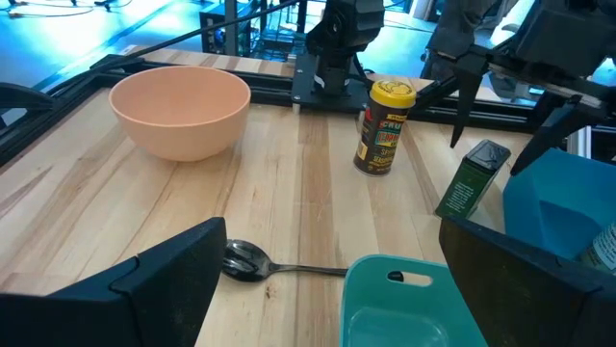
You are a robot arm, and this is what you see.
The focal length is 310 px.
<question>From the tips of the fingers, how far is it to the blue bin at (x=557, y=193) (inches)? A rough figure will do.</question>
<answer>Roughly 16 inches.</answer>
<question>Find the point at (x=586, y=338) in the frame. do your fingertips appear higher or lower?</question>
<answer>In the frame, the fingertips appear higher than the point at (x=586, y=338).</answer>
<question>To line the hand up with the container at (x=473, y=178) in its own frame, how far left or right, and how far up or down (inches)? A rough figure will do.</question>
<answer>You'd move 6 inches right and 2 inches down.</answer>
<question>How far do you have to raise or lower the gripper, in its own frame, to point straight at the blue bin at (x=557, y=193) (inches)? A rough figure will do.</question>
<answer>Go 4 inches down.</answer>
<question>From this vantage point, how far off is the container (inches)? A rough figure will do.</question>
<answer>The camera is 12 inches from the container.</answer>
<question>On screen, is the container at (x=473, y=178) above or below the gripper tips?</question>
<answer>The container at (x=473, y=178) appears above the gripper tips in the picture.</answer>
